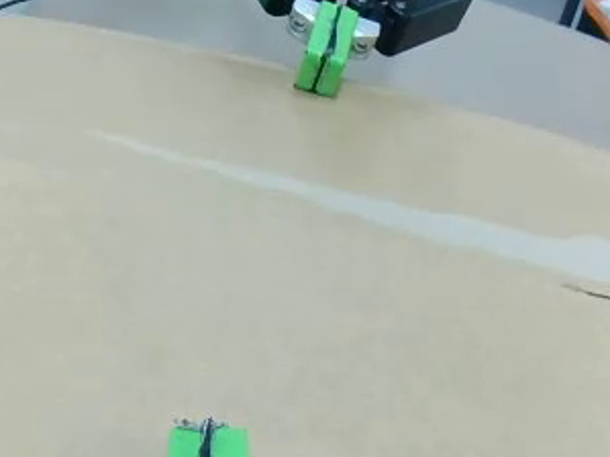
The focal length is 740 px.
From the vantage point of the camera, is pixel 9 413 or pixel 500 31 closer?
pixel 9 413

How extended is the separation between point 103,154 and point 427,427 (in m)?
0.143

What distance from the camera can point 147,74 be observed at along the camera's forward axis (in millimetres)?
306

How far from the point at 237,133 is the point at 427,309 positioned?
0.340 ft

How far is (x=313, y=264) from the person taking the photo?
0.763 ft

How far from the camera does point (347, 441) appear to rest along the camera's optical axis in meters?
0.178

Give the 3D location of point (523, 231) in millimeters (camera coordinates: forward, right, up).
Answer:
(272, 83, -1)

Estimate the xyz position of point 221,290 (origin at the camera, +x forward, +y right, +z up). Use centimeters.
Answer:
(21.5, -2.4, -1.8)

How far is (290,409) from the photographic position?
182mm

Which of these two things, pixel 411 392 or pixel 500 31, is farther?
pixel 500 31

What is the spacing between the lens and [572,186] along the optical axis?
30.9 centimetres

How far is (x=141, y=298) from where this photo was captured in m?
0.204

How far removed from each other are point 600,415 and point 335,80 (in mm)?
180

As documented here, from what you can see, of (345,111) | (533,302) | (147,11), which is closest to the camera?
(533,302)

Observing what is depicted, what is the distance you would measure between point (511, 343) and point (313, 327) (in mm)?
64

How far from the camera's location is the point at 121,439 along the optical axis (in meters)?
0.163

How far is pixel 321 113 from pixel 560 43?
51.7 centimetres

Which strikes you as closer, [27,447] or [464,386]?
[27,447]

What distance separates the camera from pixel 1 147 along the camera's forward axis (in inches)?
9.41

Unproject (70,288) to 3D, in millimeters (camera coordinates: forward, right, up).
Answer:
(197, -65, -17)

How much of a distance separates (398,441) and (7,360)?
0.332 feet

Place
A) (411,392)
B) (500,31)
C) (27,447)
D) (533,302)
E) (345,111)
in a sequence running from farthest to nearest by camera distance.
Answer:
(500,31), (345,111), (533,302), (411,392), (27,447)

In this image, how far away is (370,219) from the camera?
258 millimetres
